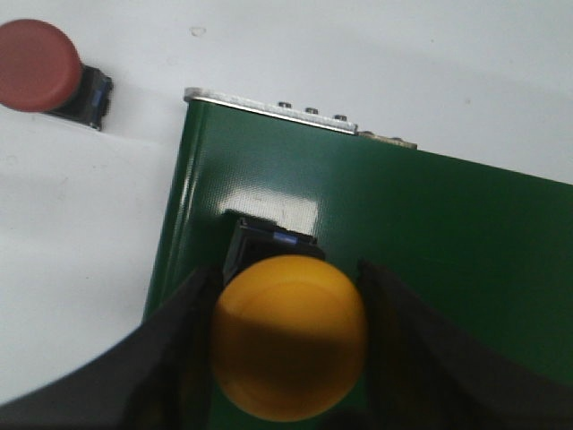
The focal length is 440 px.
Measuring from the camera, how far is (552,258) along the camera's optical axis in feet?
0.77

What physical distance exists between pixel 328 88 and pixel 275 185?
0.10 meters

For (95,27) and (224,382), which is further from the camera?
(95,27)

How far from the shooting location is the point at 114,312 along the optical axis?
25.9cm

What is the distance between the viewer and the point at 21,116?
0.817ft

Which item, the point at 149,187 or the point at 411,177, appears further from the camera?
the point at 149,187

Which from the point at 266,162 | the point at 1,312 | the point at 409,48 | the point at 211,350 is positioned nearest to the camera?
the point at 211,350

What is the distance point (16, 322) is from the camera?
0.25m

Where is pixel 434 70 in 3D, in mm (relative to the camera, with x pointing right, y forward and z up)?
(99, 297, 85)

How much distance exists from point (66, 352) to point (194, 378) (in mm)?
211

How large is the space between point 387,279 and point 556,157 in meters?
0.28

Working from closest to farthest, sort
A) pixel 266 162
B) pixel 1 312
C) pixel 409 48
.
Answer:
pixel 266 162 < pixel 1 312 < pixel 409 48

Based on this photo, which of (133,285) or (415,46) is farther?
(415,46)

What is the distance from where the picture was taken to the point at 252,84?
0.899 ft

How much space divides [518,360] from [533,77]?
0.635ft

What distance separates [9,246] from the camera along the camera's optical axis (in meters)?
0.25

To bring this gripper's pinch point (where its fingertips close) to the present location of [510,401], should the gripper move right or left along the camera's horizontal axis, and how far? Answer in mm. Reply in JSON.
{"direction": "right", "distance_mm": 28}

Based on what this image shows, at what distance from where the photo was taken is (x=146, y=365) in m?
0.07

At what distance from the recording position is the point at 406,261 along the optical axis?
22.0 centimetres

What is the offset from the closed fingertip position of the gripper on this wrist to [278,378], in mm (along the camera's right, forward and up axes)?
(-2, -15, -8)

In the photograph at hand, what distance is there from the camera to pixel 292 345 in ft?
0.33

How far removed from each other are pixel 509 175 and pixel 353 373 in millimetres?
169

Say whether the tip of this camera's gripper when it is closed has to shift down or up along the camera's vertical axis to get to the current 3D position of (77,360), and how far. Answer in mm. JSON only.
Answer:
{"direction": "down", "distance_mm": 61}

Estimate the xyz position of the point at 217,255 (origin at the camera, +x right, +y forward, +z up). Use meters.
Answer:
(-0.032, 0.203, -0.027)

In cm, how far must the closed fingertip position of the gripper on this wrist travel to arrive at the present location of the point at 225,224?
9.3

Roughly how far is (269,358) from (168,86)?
20.4 centimetres

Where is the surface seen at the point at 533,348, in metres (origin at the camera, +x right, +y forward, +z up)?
(0.129, 0.234, -0.079)
